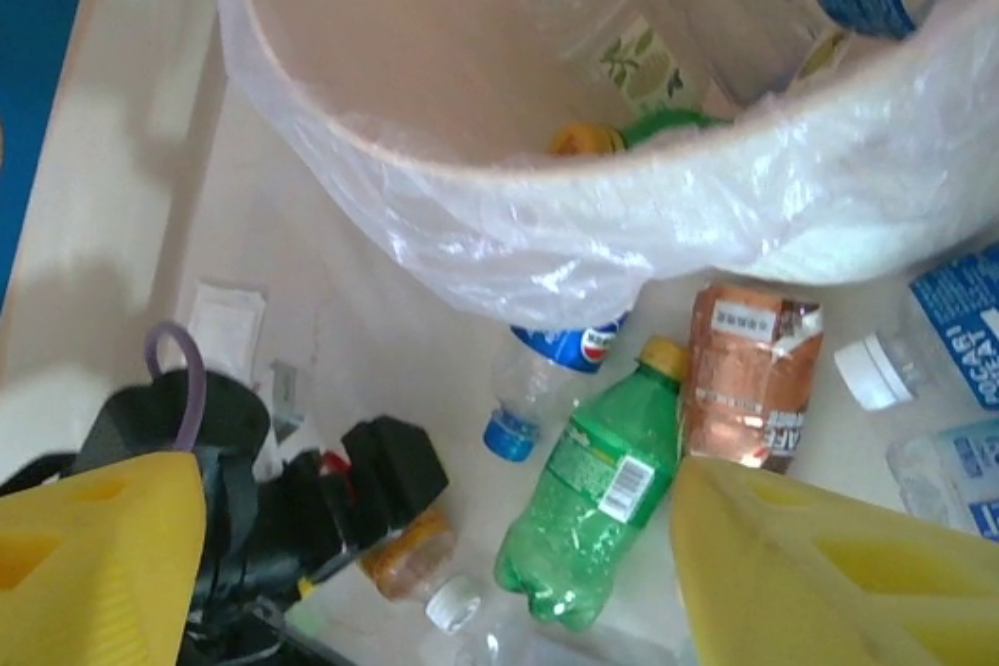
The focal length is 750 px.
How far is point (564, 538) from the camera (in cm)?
38.3
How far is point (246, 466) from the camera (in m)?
0.32
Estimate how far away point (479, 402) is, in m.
0.49
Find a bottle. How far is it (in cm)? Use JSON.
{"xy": [610, 472], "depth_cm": 37.7}
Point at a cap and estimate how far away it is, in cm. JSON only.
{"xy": [871, 377], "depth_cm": 32.7}
